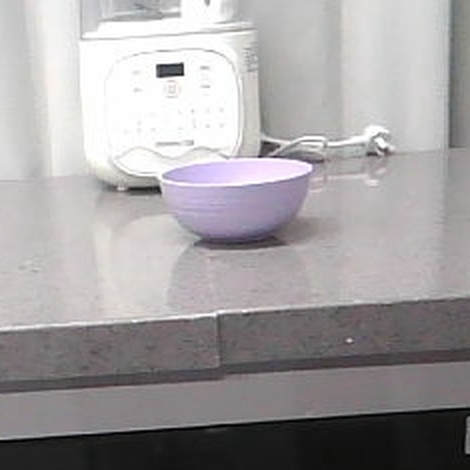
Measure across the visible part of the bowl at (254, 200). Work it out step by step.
True span ≈ 11.7 cm
Endpoints: (165, 200), (303, 200)
Apparent span = 303 − 165 = 138 px
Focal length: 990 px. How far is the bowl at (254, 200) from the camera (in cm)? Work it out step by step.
Distance from the camera = focal length × true span / apparent span = 990 × 11.7 / 138 = 83.9 cm
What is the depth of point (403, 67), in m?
1.249
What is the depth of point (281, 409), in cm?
71.6
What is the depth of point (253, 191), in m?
0.812
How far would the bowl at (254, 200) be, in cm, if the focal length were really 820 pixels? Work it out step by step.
Distance from the camera = focal length × true span / apparent span = 820 × 11.7 / 138 = 69.5 cm
